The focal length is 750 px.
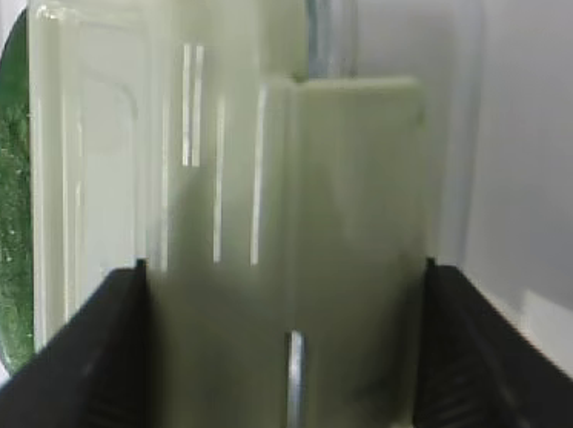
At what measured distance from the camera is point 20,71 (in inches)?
11.54

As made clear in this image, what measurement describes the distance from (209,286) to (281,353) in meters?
0.013

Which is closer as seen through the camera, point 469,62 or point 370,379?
point 370,379

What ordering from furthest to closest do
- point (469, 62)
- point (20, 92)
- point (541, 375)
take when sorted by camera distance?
point (20, 92) > point (469, 62) > point (541, 375)

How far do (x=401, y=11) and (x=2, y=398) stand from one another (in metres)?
0.103

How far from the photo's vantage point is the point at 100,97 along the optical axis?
12.3cm

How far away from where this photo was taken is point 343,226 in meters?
0.095

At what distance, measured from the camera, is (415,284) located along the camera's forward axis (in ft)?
0.353

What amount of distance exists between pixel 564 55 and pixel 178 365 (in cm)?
7.9

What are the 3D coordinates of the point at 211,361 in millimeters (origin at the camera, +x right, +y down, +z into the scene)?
(-10, 19, 102)

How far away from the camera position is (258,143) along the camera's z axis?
0.299 feet

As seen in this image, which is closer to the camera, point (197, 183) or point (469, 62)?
point (197, 183)

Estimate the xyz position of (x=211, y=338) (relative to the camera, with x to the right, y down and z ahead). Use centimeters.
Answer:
(-1.0, 1.6, 10.1)

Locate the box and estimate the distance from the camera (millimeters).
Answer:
(255, 120), 91 millimeters

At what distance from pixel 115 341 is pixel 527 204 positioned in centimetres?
7.7

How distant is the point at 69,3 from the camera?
0.126 meters

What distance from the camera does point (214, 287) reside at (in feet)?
0.322

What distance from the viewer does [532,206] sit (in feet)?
0.437
